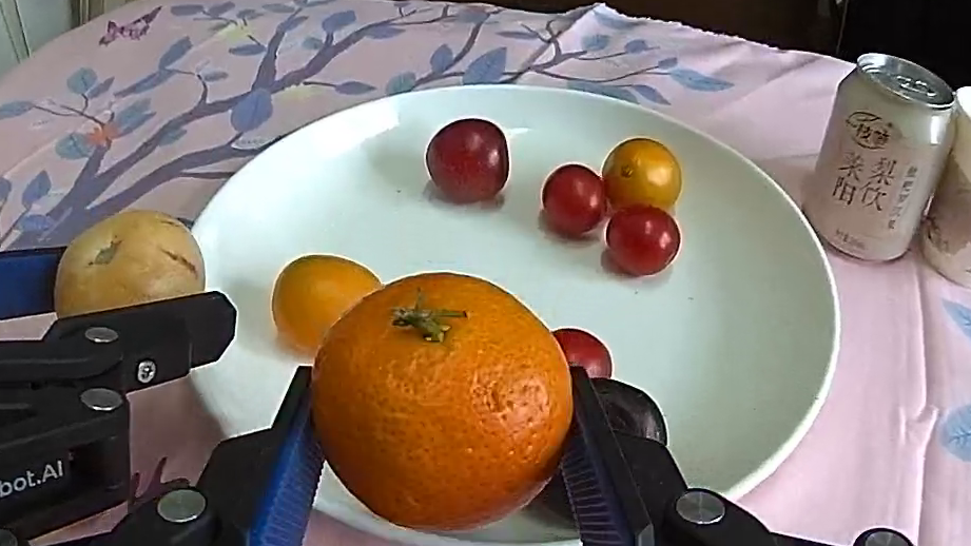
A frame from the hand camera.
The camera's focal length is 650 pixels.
Can the hand, opened 3 inches, get around the mandarin seen at (x=442, y=397)?
Yes.

Find the depth of the drink can seen at (x=893, y=113). Give it in inches. No need to be exact.
9

At what distance from the camera does the mandarin seen at (x=442, y=397) appear in inches? No need to be exact.
4

